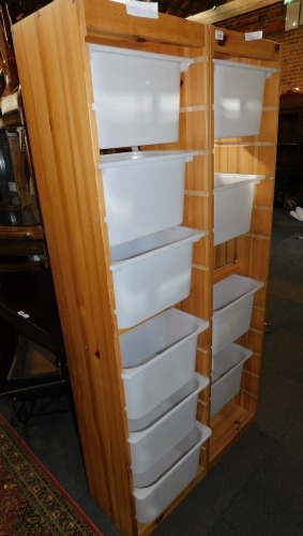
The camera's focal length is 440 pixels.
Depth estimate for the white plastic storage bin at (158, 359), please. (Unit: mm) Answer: 1152 millimeters.
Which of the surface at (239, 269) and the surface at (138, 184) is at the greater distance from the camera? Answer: The surface at (239, 269).
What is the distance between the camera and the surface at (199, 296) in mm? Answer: 1294 millimeters.
